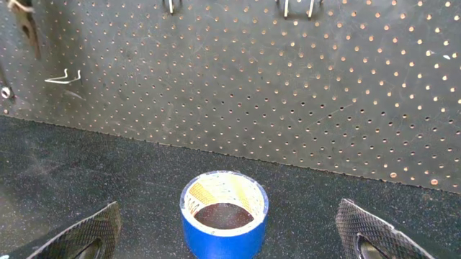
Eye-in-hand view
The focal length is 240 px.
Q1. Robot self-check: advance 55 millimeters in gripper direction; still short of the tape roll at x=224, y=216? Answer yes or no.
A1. yes

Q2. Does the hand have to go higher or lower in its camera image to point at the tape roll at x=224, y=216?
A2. down

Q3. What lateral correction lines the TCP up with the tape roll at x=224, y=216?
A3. left: 9 millimeters

